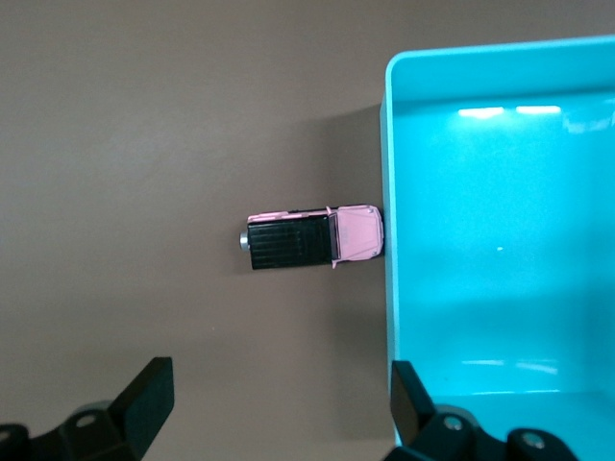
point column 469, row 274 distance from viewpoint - 36.8 cm
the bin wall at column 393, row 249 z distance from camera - 27.8 cm
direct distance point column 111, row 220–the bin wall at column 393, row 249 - 28.6 cm
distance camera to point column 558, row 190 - 35.4 cm
